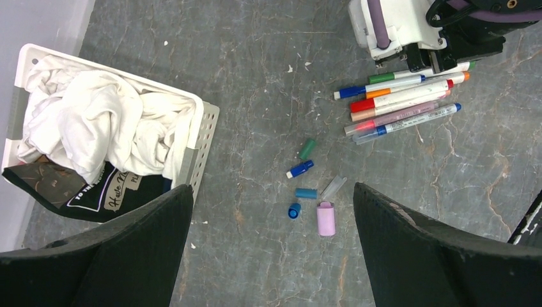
Depth estimate for pixel (272, 56), please. Round it.
Answer:
About 39cm from the camera.
Depth estimate for pixel (177, 284), please. Round it.
Answer:
About 46cm from the camera.
Depth estimate for pixel (324, 147), please. Round it.
Answer:
About 39cm from the camera.
Depth estimate for pixel (445, 94), please. Round it.
Answer:
About 34cm from the camera.
Depth estimate for pixel (479, 62), please. Round it.
Answer:
About 34cm from the camera.
Depth estimate for pixel (232, 153), please. Round it.
Answer:
About 42cm from the camera.
Tell me the distance from the viewpoint to pixel (396, 21). Round it.
Answer:
About 20cm.
